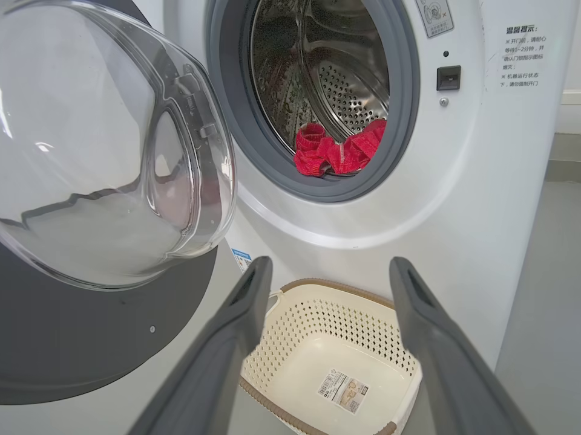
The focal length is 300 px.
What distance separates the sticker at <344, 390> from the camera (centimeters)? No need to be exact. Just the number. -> 51
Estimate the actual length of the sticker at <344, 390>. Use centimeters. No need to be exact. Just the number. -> 7
